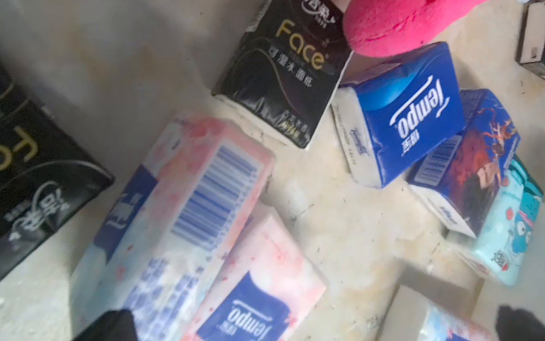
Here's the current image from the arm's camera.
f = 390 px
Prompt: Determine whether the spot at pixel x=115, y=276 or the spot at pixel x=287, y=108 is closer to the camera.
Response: The spot at pixel x=115, y=276.

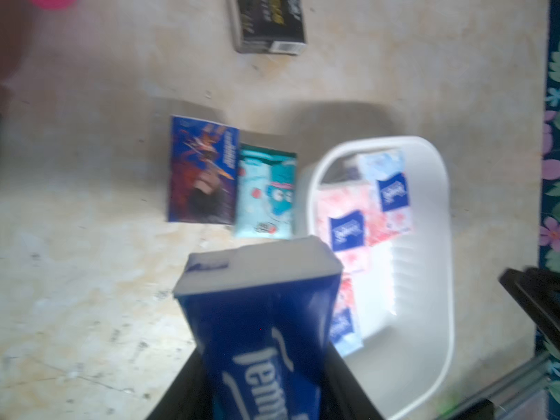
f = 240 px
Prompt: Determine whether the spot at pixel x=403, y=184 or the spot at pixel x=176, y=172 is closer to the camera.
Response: The spot at pixel x=176, y=172.

